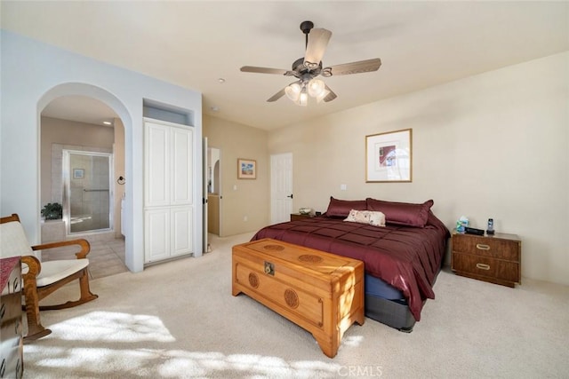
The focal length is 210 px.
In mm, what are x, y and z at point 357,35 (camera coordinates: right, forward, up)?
(767, 2232, 1609)

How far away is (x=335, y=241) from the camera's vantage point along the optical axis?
2.24m

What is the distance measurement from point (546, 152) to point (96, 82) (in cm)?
565

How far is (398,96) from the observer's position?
3.71 metres

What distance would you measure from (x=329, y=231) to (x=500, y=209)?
2.38 metres

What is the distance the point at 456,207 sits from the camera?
3.20 metres

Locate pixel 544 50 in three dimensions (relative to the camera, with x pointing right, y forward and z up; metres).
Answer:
(3.02, 2.48, 1.62)

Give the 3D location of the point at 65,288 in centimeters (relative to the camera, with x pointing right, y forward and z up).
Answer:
(-258, 252, -117)

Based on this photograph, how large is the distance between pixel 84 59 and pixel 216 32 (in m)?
1.78

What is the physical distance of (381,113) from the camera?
12.8 ft

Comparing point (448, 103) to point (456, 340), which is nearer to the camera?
point (456, 340)

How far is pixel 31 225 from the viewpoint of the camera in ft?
7.61

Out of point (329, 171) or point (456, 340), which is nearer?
point (456, 340)

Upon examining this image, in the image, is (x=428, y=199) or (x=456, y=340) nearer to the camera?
(x=456, y=340)

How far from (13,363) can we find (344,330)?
6.63 feet

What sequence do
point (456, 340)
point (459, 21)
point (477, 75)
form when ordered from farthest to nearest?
point (477, 75)
point (459, 21)
point (456, 340)

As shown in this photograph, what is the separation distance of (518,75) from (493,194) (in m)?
1.57

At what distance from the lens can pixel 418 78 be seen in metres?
3.12

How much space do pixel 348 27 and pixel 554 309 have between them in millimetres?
3407

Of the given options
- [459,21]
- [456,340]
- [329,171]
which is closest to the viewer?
[456,340]

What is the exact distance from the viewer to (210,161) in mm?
6059

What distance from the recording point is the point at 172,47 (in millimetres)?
2428

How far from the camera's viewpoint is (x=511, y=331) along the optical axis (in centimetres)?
177
